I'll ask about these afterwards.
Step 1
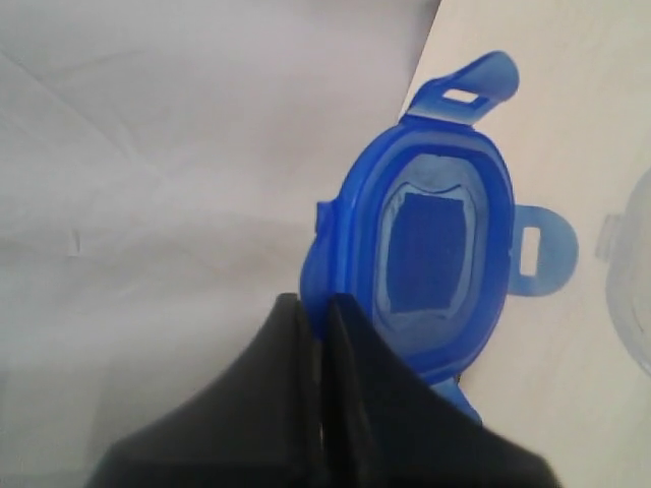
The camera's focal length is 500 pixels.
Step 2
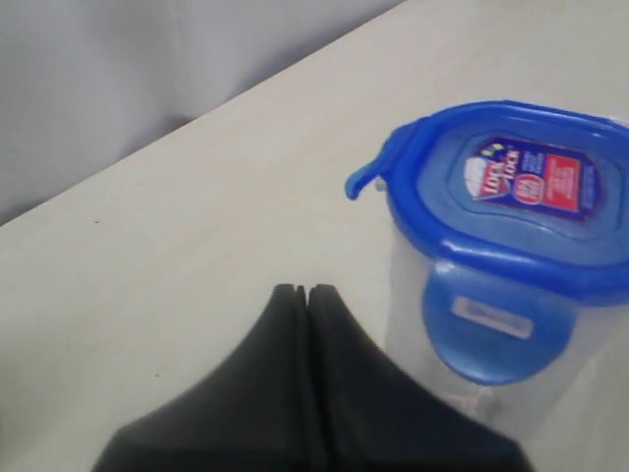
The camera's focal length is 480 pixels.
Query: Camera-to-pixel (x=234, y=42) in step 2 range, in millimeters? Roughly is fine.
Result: 521
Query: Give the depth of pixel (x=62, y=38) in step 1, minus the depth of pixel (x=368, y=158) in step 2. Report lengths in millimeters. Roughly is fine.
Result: -93
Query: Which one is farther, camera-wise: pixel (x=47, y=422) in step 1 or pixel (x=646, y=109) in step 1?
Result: pixel (x=47, y=422) in step 1
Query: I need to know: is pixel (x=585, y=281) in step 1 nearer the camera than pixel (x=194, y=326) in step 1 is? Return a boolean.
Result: true
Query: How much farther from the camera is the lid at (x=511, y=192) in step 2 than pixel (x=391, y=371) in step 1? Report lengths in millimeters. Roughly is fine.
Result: 54
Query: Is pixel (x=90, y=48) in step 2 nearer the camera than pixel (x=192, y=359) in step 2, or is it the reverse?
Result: pixel (x=192, y=359) in step 2
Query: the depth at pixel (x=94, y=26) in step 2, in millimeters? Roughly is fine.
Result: 394
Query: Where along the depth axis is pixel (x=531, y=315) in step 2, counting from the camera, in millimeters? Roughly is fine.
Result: 119
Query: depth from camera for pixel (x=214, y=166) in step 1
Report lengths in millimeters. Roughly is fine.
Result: 425
